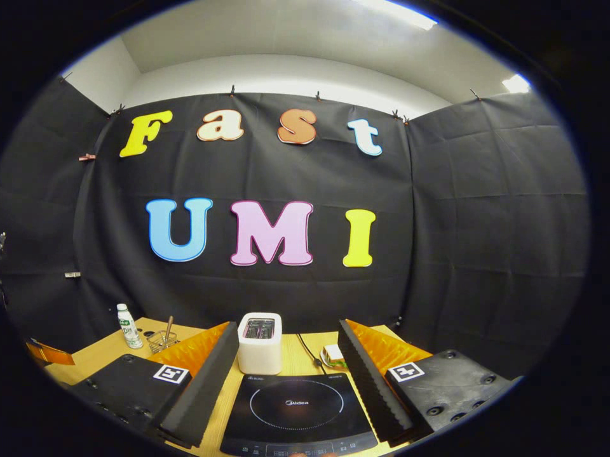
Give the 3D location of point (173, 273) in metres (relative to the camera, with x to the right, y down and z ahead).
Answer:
(-0.577, 0.228, 0.750)

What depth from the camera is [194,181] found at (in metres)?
0.788

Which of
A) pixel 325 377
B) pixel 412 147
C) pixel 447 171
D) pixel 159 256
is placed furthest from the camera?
pixel 412 147

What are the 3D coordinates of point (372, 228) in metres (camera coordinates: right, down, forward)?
(0.351, -0.003, 1.020)

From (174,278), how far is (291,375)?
0.669 meters

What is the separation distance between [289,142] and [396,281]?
3.341 ft

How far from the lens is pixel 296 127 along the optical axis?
94.4 centimetres

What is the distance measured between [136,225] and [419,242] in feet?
4.792

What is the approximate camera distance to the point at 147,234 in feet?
2.355

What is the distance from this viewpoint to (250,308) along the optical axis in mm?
836

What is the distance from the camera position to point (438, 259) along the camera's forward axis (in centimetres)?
90.4

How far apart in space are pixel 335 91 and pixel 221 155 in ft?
3.118

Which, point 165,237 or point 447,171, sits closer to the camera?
point 165,237

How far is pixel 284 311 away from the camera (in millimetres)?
878

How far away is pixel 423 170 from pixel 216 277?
4.259ft

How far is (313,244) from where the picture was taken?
0.932 meters

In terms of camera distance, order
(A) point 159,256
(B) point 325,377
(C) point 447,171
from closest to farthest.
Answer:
(B) point 325,377, (A) point 159,256, (C) point 447,171

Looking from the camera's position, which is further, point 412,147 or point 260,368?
point 412,147

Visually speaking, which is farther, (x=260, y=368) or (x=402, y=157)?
(x=402, y=157)

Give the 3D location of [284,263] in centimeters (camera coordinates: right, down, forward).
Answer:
(-9.0, 17.4, 88.9)

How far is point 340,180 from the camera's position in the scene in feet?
3.246

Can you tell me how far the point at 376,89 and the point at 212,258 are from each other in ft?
5.951

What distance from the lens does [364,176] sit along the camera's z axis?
40.57 inches
